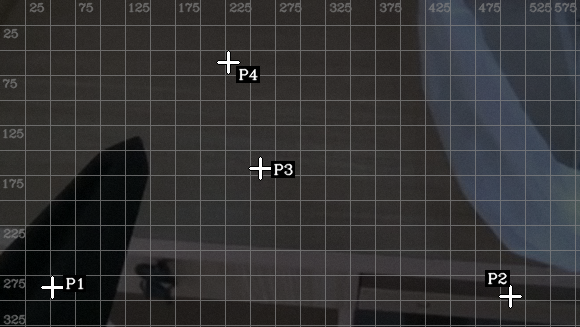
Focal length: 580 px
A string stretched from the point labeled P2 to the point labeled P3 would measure 22 centimetres.
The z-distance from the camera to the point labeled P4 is 47 centimetres.
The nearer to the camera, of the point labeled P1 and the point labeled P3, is the point labeled P1.
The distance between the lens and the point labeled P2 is 45 centimetres.
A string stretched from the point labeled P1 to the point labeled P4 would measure 40 centimetres.
